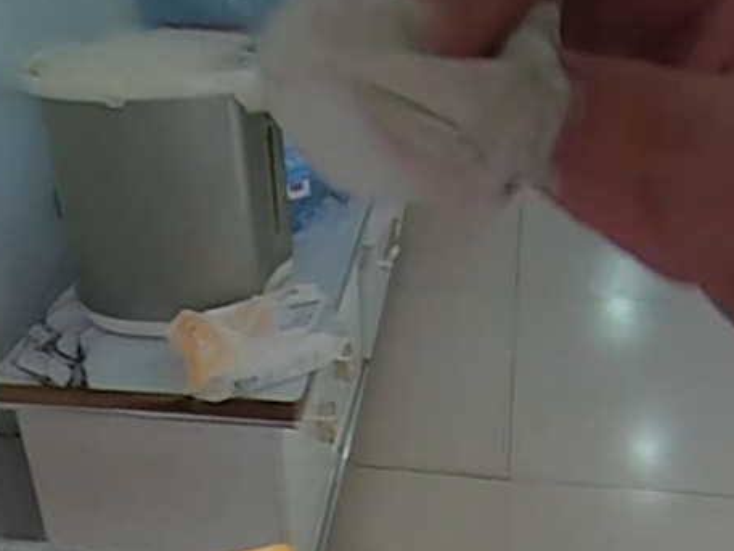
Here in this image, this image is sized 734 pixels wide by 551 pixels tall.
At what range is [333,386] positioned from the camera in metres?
1.311

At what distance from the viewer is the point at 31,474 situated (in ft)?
3.434

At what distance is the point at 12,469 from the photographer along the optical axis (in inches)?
41.00

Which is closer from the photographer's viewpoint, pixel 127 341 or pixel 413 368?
pixel 127 341

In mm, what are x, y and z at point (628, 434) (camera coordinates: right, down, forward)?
(395, 240, 1408)

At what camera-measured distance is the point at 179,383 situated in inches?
34.27

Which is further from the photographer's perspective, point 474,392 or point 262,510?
point 474,392

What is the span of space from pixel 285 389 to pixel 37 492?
0.376 metres

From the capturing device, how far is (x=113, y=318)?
100.6cm

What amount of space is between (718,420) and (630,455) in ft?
0.490

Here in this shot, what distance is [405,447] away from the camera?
151.5 cm

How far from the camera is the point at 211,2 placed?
1.022m

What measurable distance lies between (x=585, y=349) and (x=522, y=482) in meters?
0.377

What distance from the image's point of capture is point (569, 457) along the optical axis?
4.804 feet

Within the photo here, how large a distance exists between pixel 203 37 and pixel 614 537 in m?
1.083

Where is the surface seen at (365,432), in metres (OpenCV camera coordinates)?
(-0.003, 0.256, 1.496)

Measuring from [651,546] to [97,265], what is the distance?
103.0cm

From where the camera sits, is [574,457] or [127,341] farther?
[574,457]

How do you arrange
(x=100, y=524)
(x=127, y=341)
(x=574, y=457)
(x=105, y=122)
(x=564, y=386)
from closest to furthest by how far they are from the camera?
(x=105, y=122), (x=127, y=341), (x=100, y=524), (x=564, y=386), (x=574, y=457)

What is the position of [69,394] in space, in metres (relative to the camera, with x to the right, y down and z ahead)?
(-0.300, 0.120, 0.917)

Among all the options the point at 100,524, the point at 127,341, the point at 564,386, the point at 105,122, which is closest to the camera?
the point at 105,122

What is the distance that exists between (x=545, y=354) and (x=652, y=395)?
194 millimetres

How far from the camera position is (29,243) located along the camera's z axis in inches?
46.50
